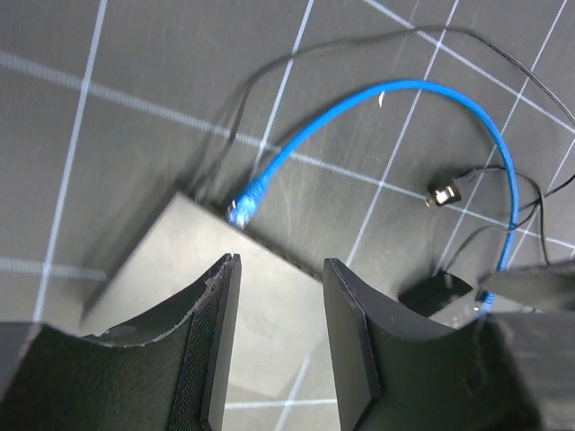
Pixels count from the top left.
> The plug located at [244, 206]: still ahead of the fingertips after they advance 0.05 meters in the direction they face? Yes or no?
yes
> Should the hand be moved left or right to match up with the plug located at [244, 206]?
That's left.
